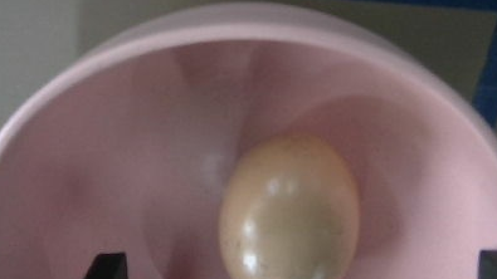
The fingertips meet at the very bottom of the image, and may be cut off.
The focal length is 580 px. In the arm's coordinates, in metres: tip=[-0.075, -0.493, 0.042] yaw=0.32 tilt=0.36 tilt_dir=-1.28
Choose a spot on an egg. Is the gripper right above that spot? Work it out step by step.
Egg: at (291, 202)
Where the gripper would land: (297, 246)
Offset right in the picture ~ -0.002 m
Offset up in the picture ~ 0.010 m
Picture right, in the arm's axes = (cos(yaw), sin(yaw)) = (cos(0.32), sin(0.32)) = (0.949, 0.315)
Picture up, in the arm's axes = (-sin(yaw), cos(yaw)) = (-0.315, 0.949)
Move = offset right * picture right + offset up * picture up = -0.002 * (0.949, 0.315) + 0.010 * (-0.315, 0.949) = (-0.005, 0.009) m
Goal = tip + move = (-0.075, -0.493) + (-0.005, 0.009) = (-0.080, -0.484) m
Distance to move = sqrt((-0.005)**2 + 0.009**2) = 0.010 m
Lined up (within 0.02 m)? 0.010 < 0.02, so yes
